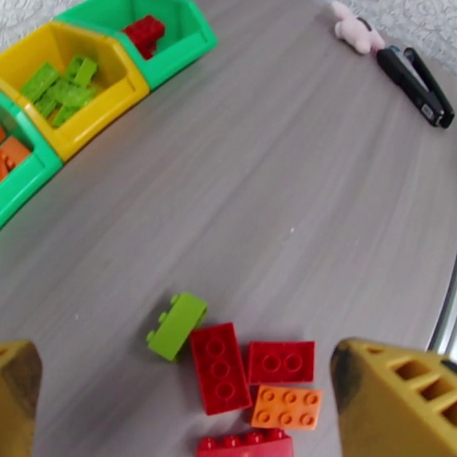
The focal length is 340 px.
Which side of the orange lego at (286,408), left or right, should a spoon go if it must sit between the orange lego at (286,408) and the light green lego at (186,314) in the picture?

left

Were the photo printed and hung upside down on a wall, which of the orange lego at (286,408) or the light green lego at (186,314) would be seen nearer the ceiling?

the orange lego

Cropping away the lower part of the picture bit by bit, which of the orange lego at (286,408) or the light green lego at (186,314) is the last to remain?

the light green lego

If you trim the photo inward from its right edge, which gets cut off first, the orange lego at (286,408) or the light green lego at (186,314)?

the orange lego

